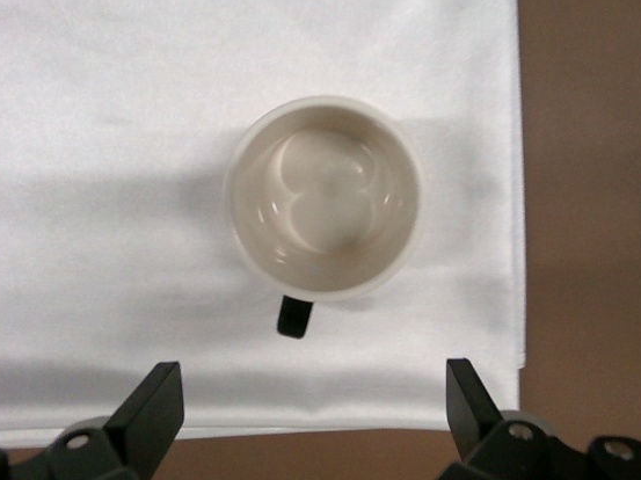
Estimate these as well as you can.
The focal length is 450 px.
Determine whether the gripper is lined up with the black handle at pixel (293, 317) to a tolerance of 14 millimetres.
no
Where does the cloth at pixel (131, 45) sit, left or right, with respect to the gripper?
left
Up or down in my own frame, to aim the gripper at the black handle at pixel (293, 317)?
down
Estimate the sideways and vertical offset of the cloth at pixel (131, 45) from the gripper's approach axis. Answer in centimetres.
left: 12.4, up: 14.5
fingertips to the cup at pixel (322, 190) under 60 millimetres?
no
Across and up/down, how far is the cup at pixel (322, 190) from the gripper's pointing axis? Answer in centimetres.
left: 0.2, up: 5.3
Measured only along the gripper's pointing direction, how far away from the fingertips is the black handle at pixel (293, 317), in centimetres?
10.5
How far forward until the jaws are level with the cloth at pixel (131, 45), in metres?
0.139
